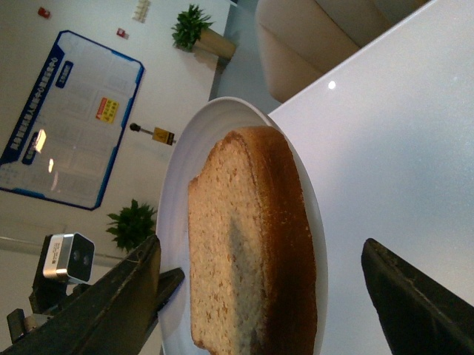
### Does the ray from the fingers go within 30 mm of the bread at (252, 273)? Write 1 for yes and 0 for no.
1

